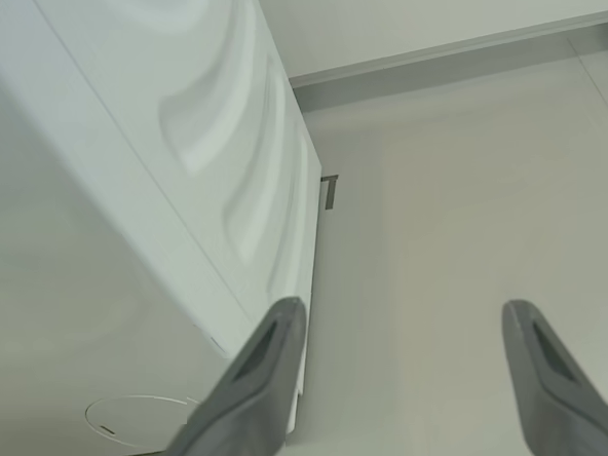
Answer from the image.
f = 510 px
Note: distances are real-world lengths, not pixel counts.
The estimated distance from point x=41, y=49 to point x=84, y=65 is 3.2 centimetres.
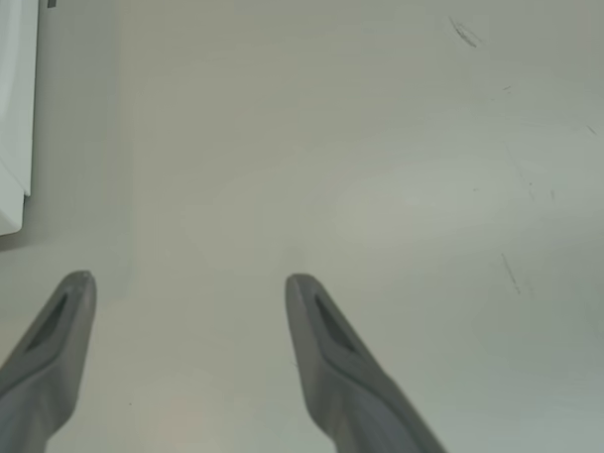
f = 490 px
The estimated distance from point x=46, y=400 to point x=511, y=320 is 38.9 centimetres.
